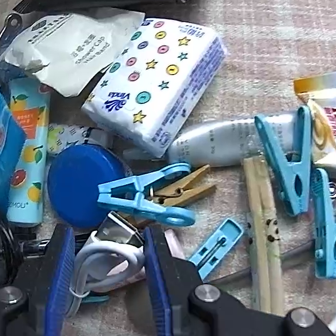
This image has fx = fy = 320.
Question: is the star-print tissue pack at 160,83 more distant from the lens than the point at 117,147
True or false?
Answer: false

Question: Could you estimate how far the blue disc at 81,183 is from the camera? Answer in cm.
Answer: About 18.0 centimetres.

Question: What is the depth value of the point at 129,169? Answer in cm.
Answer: About 18.3 centimetres.

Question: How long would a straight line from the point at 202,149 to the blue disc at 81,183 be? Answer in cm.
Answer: 7.0 centimetres or so.

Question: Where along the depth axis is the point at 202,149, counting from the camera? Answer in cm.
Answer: Approximately 17.5 centimetres.

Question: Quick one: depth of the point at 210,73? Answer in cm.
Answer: It's 17.2 centimetres away.

